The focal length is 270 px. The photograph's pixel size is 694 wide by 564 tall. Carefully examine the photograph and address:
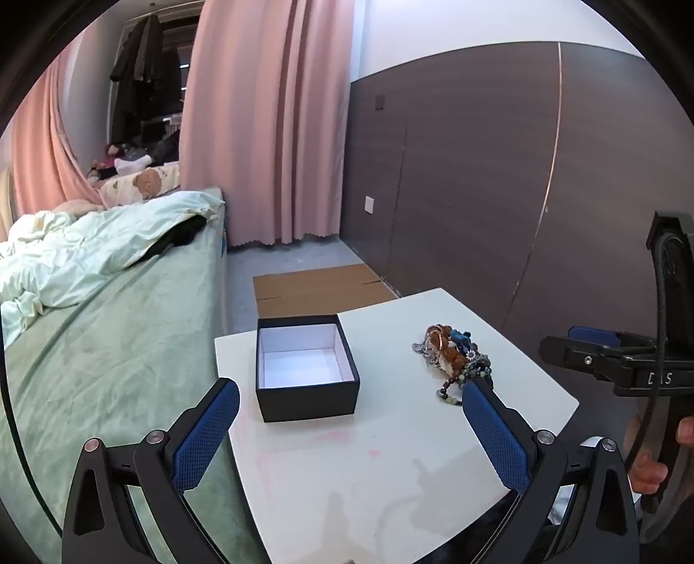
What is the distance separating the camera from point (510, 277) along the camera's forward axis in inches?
27.88

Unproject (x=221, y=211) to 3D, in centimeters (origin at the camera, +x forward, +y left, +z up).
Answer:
(112.7, 61.3, 43.5)

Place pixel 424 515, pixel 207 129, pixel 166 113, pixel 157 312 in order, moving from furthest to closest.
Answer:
pixel 166 113, pixel 207 129, pixel 157 312, pixel 424 515

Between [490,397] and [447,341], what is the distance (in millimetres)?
268

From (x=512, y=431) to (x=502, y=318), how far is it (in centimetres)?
82.1

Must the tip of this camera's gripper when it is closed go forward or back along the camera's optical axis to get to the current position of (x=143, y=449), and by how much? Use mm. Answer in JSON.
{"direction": "back", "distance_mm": 78}

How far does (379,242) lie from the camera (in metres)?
1.418

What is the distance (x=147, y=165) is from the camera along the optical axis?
1.181 m

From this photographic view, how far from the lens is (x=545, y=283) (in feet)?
1.945

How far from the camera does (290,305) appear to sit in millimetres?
1201

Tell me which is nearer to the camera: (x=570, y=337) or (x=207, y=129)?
(x=570, y=337)

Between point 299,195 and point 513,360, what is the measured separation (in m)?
1.526

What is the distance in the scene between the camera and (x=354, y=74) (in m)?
1.291

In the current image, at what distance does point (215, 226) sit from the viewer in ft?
2.740

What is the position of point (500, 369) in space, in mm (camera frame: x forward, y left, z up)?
(344, -226, -102)

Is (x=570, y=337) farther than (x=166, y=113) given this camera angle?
No

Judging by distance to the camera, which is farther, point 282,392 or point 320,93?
point 320,93

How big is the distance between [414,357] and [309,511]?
24.9cm

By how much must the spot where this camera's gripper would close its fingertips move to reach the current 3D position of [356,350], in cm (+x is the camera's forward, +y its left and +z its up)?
(24.2, -1.0, -3.4)

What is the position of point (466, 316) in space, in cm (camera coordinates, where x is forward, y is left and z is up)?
(45.4, -21.4, -2.7)

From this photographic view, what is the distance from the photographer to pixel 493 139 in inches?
25.03

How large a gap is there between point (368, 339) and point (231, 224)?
1.452 m

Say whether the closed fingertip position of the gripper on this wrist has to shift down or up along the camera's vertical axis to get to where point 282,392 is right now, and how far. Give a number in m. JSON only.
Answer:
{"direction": "down", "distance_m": 0.051}

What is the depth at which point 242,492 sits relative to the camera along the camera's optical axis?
0.651ft

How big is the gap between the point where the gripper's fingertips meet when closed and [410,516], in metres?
0.178

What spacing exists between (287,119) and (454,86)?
96.2 cm

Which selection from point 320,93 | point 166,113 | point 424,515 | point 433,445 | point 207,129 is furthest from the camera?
point 166,113
